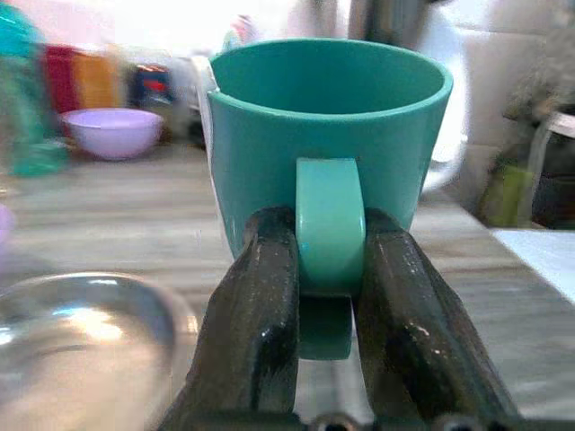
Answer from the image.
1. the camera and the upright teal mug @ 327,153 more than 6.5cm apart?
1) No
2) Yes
2
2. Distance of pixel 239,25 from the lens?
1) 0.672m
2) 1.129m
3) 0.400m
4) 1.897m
1
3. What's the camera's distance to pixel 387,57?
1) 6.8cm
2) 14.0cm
2
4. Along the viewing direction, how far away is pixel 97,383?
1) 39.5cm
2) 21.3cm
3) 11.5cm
2
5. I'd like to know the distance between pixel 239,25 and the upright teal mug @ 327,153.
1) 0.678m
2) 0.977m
1
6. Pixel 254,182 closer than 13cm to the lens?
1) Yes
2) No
1
